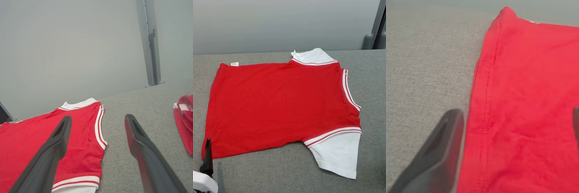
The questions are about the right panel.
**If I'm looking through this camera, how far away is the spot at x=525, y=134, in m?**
0.225 m

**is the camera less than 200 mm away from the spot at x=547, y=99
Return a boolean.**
false

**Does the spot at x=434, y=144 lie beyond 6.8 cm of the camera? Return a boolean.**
true

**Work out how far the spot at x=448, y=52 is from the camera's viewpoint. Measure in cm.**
32.6 cm

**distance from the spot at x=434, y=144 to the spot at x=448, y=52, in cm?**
24.6 cm

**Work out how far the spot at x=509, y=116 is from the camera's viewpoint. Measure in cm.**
23.8 cm

